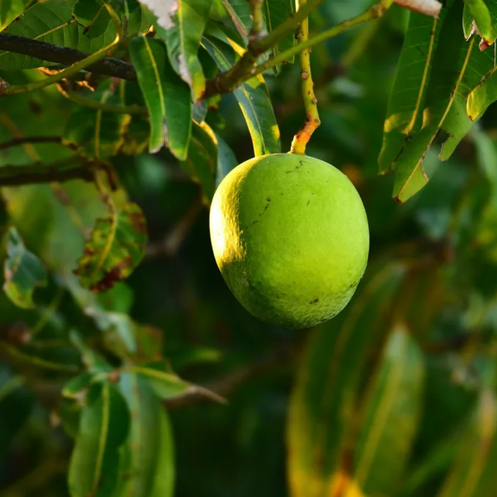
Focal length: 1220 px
Prompt: Could you tell me whether the leaf at pixel x=163, y=97 would fit into a gap 4 cm wide?
[1] No
[2] Yes
Response: [2] Yes

Prompt: Camera-to-leaf at pixel x=163, y=97 range?
[1] 133.2 cm
[2] 63.6 cm
[3] 279.0 cm
Response: [2] 63.6 cm

Prompt: Quick one: is the green round fruit at pixel x=289, y=239 under 20 cm wide?
[1] No
[2] Yes
Response: [2] Yes

Prompt: The fruit stem at pixel x=305, y=92: how wide?
Response: 0.6 cm

Prompt: Tell me the distance from the viewpoint to the fruit stem at pixel x=305, y=92.
[1] 67.9 cm
[2] 42.2 cm
[3] 109.4 cm
Response: [1] 67.9 cm

